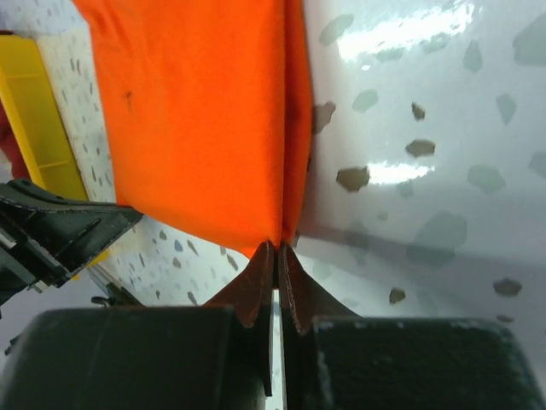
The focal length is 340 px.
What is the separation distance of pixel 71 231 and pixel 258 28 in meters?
0.26

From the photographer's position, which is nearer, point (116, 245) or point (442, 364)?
point (442, 364)

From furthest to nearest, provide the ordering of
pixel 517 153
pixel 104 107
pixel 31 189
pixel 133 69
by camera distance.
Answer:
pixel 31 189 > pixel 104 107 > pixel 133 69 > pixel 517 153

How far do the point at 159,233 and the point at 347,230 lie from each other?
0.798ft

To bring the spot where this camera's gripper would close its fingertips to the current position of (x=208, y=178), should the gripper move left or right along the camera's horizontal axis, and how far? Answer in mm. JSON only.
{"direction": "left", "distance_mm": 40}

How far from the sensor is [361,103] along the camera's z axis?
127 millimetres

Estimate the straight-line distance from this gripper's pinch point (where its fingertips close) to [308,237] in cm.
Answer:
2.9

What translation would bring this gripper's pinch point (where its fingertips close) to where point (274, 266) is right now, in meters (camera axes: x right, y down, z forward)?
(-0.001, 0.002, -0.028)

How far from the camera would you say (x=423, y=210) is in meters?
0.12

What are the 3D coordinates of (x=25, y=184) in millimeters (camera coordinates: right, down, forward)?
(-240, -25, 313)

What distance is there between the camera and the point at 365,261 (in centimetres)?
15.0

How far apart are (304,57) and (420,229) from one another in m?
0.08

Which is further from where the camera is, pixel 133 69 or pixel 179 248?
pixel 179 248

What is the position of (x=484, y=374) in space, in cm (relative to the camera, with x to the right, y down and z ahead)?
(1.8, 1.5, 3.0)

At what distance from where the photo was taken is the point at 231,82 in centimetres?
15.5

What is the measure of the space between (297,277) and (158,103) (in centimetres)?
16.6

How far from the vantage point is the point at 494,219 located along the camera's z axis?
105mm

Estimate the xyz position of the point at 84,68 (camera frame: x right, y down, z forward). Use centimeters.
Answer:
(-20.5, -14.9, 34.9)

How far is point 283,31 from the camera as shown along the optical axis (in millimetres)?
129

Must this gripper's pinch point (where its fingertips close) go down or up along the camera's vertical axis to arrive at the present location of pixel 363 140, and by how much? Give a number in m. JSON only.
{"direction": "up", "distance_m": 0.045}

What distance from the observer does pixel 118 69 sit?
9.74 inches

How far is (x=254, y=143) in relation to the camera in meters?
0.15

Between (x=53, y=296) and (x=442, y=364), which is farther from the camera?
(x=53, y=296)

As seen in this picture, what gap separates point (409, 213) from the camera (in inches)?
4.98

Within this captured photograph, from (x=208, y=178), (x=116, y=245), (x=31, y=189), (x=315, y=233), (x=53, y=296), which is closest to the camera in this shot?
(x=315, y=233)

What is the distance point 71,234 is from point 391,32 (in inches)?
12.09
